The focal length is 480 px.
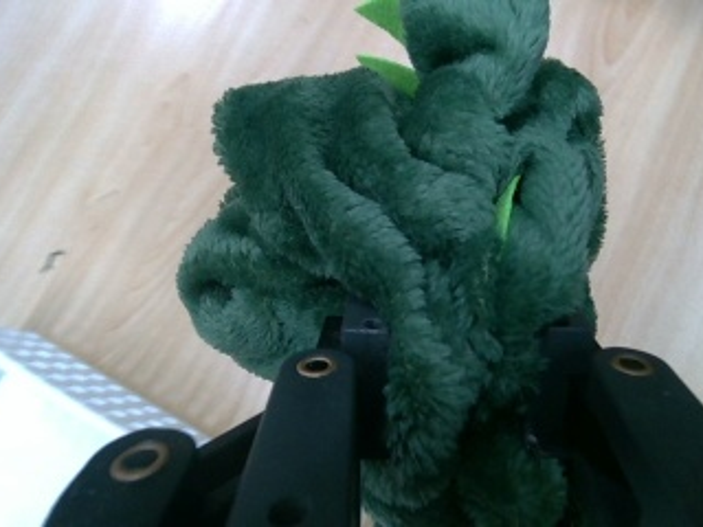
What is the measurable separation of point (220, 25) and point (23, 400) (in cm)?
29.3

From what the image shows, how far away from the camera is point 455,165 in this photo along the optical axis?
0.240 feet

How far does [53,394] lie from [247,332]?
19.6cm

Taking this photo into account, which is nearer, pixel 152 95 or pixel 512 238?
pixel 512 238

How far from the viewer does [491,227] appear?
2.90 inches

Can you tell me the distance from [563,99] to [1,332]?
32.8 cm

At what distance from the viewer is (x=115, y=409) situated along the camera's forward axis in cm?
26.7

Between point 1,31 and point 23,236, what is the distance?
0.173 meters

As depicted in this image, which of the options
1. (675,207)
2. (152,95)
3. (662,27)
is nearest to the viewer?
(675,207)

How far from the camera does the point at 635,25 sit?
0.989ft

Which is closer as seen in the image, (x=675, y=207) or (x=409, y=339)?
(x=409, y=339)

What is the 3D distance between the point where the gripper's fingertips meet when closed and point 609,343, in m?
0.207

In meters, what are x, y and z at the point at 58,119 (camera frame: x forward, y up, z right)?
(0.373, 0.107, -0.216)

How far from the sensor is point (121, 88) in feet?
1.208

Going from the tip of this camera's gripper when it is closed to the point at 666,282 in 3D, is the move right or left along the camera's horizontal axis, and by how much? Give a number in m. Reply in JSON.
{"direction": "right", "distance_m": 0.168}

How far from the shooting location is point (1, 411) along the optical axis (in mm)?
330

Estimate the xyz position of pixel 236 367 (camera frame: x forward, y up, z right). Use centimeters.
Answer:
(30.7, -6.6, -7.1)

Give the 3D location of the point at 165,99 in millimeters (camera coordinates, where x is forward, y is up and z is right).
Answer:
(359, 119, -133)

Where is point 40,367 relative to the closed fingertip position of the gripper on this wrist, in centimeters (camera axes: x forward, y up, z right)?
(15.7, -4.8, -18.5)

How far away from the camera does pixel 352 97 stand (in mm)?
83

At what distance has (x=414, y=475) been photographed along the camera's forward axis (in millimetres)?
76

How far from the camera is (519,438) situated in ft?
0.250

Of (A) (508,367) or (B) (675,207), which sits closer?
(A) (508,367)

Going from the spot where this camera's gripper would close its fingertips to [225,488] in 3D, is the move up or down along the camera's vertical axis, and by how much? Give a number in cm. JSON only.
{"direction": "down", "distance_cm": 2.4}

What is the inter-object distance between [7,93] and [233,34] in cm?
18.1

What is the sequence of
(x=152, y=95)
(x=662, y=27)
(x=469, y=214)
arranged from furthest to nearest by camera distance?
(x=152, y=95), (x=662, y=27), (x=469, y=214)

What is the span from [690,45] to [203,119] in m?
0.335
